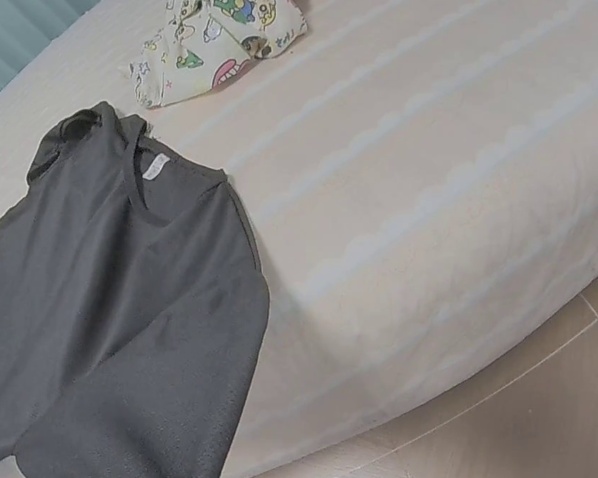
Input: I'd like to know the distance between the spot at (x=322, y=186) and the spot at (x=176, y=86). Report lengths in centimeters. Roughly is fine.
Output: 24 centimeters
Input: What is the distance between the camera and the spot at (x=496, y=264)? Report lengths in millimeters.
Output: 259 millimeters
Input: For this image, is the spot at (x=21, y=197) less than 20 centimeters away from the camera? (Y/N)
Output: N
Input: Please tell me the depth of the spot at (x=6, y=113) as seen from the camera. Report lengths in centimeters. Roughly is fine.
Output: 83 centimeters
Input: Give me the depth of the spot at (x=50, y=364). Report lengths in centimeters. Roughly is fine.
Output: 24 centimeters
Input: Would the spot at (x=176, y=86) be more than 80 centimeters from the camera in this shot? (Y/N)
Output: N
